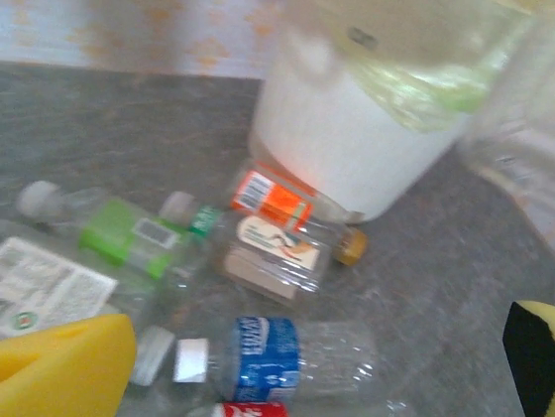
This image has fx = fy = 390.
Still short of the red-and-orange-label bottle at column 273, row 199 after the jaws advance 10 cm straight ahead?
yes
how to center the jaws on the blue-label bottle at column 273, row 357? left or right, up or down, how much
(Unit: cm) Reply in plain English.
Correction is 3.3 cm left and 17.4 cm down.
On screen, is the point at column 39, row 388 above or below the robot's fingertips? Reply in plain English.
The point at column 39, row 388 appears below the robot's fingertips in the photo.
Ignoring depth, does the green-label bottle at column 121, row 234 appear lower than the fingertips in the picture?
No.
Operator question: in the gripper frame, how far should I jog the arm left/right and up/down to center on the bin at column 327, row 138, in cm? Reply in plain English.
To center the bin at column 327, row 138 on the tool axis, the gripper moves 0.9 cm right and 5.9 cm down.
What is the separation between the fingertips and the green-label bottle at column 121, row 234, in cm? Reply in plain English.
It measures 27.0 cm.
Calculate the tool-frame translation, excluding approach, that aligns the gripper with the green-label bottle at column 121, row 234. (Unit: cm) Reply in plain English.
In the end effector's frame, pointing the fingers straight at the green-label bottle at column 121, row 234 calls for a shift of 15.9 cm left and 10.5 cm down.
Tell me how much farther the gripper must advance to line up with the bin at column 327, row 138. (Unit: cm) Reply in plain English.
The bin at column 327, row 138: 29.4 cm.
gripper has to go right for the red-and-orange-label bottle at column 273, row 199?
no
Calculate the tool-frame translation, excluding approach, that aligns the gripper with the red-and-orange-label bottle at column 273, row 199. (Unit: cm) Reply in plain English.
It's 4.6 cm left and 12.0 cm down in the gripper's frame.
